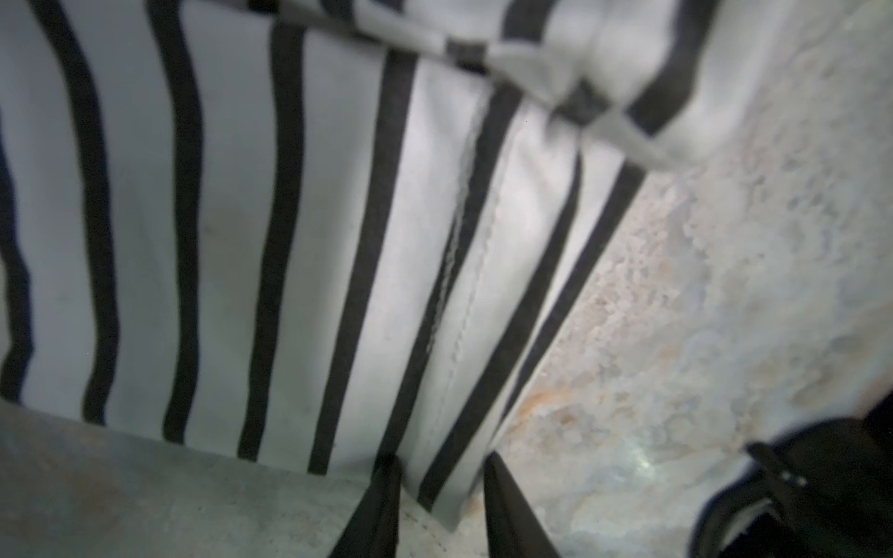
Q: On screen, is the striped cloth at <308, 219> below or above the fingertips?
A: Above
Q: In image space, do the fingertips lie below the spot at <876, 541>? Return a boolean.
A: False
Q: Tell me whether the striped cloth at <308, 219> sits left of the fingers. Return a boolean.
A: True
